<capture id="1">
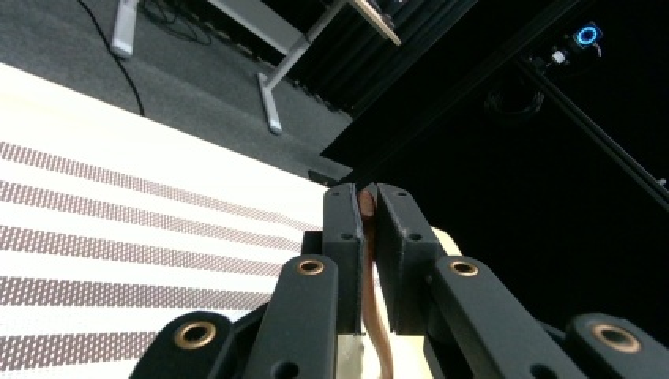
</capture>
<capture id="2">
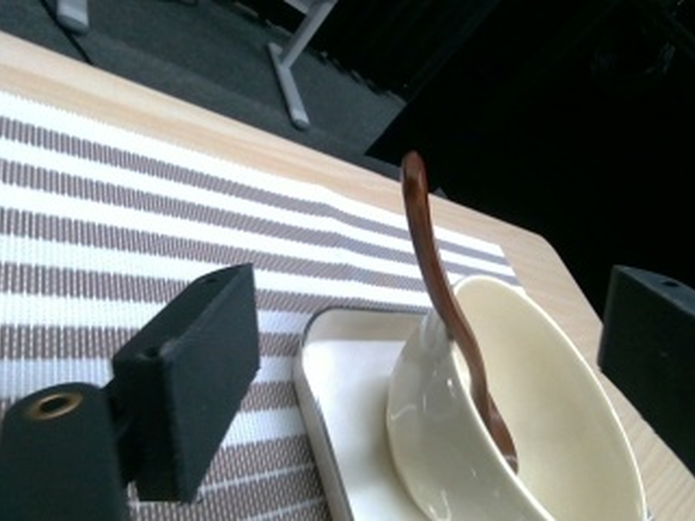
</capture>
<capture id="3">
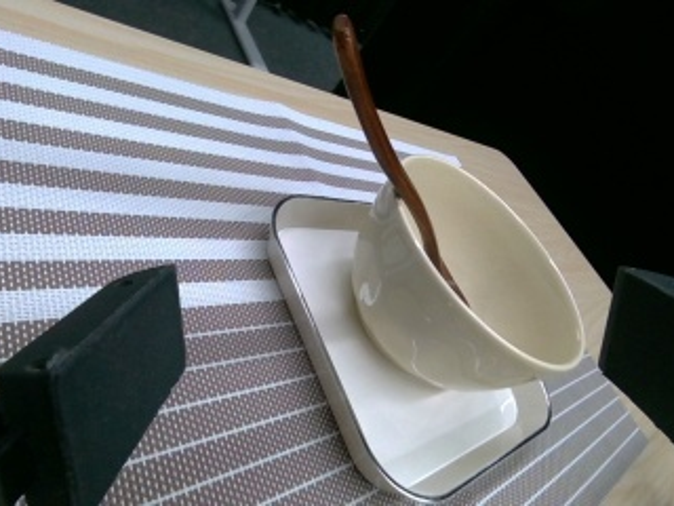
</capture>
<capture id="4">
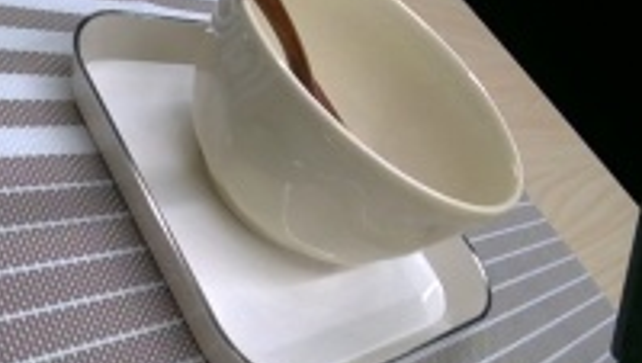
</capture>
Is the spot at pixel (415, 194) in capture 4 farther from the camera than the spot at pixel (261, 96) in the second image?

No

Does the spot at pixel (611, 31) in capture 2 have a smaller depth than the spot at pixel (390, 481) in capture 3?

No

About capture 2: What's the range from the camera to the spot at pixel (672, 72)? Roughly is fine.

4 feet

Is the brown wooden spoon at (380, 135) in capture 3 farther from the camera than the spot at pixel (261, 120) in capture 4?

No

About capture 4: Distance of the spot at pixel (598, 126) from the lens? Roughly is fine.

5 feet

